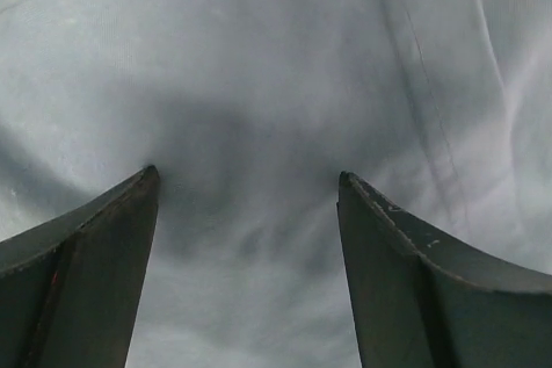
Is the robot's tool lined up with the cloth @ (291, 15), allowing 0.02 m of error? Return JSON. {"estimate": false}
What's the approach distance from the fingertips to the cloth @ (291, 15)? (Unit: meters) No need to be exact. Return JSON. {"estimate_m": 0.03}
